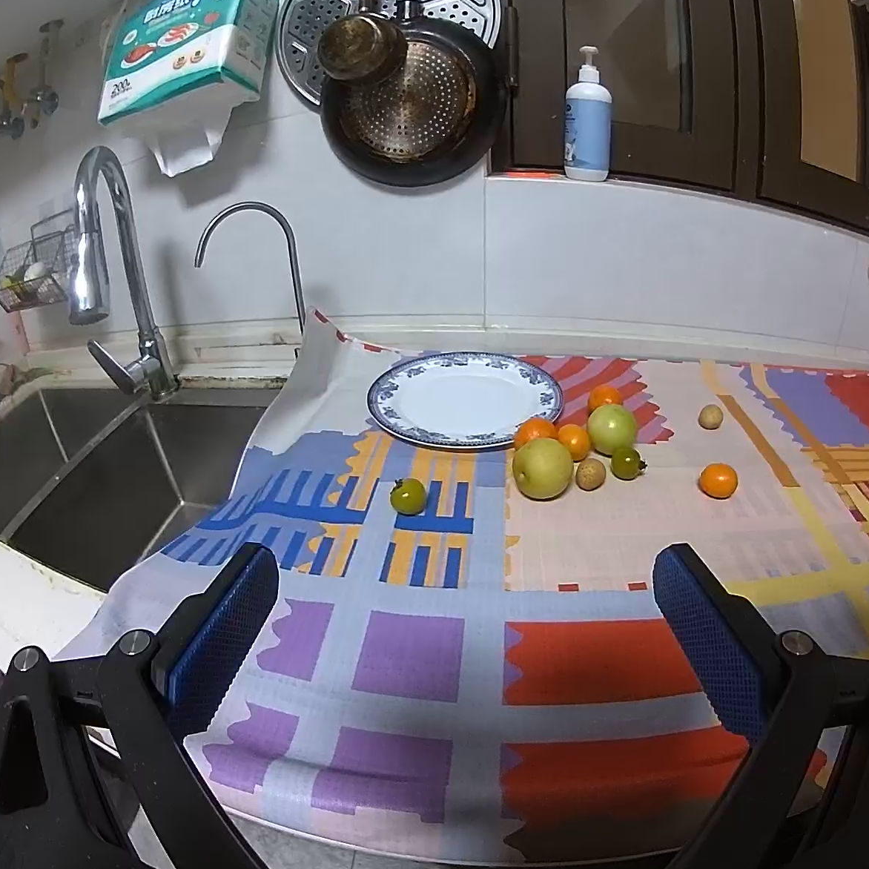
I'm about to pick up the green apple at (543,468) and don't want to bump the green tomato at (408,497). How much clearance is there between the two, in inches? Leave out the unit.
2.9
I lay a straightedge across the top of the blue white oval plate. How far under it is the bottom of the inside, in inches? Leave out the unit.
0.5
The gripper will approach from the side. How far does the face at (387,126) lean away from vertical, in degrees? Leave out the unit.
5
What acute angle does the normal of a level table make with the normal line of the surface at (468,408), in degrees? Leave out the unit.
1
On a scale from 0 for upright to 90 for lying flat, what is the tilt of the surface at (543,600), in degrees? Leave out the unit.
90
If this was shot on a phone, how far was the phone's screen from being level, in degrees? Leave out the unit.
58
